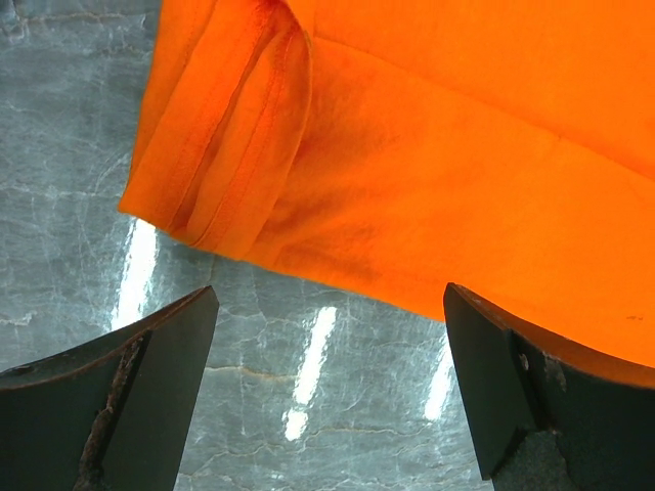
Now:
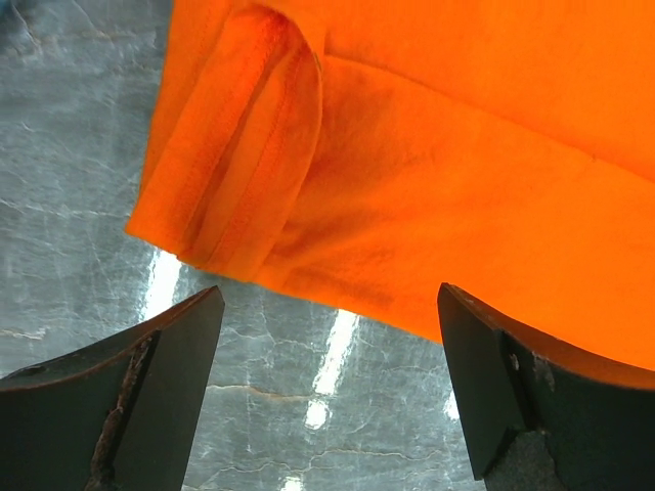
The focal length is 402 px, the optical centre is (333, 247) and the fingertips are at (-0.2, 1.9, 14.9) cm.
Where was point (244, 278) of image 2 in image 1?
[236, 256]
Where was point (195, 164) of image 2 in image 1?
[187, 142]
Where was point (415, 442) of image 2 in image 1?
[405, 417]
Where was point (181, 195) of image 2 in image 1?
[174, 172]
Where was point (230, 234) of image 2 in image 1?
[224, 211]
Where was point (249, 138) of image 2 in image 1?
[240, 117]
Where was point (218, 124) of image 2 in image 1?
[209, 103]
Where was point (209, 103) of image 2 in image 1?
[200, 83]
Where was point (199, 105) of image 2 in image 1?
[190, 84]
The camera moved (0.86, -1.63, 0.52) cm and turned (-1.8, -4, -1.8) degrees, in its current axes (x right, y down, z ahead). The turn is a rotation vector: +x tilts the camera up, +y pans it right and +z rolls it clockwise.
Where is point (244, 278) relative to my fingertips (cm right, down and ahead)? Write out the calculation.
In image 1: (236, 256)
Lens distortion: small
With the camera's turn undone = (236, 256) rotated by (1.8, 4, 1.8) degrees = (265, 241)
Parallax in y = 241 - 278 = -37 px
Pixels from centre = 241 - 247 = -6 px
Depth = (focal length · move down - pixels from centre · move ahead) / parallax = (402 · (-1.63) - (-6) · 0.52) / (-37) = (-655.26 - (-3.12)) / (-37) = -652.14 / (-37) = 17.6 cm
Right of the camera = (x - centre x) · depth / focal length = (244 - 333) · 17.6 / 402 = -3.9 cm
Down from the camera = (y - centre y) · depth / focal length = (278 - 247) · 17.6 / 402 = 1.4 cm
From the fingertips = (right, down, depth) - fingertips = (-3.9, 1.4, 17.6) - (-0.2, 1.9, 14.9) = (-3.7, -0.5, 2.7) cm
Between the fingers? no
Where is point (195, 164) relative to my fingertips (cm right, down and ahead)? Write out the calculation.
In image 1: (187, 142)
Lens distortion: small
With the camera's turn undone = (187, 142) rotated by (1.8, 4, 1.8) degrees = (220, 127)
Parallax in y = 127 - 164 = -37 px
Pixels from centre = 127 - 247 = -120 px
Depth = (focal length · move down - pixels from centre · move ahead) / parallax = (402 · (-1.63) - (-120) · 0.52) / (-37) = (-655.26 - (-62.4)) / (-37) = -592.86 / (-37) = 16.0 cm
Right of the camera = (x - centre x) · depth / focal length = (195 - 333) · 16.0 / 402 = -5.5 cm
Down from the camera = (y - centre y) · depth / focal length = (164 - 247) · 16.0 / 402 = -3.3 cm
From the fingertips = (right, down, depth) - fingertips = (-5.5, -3.3, 16.0) - (-0.2, 1.9, 14.9) = (-5.3, -5.2, 1.1) cm
Between the fingers? no
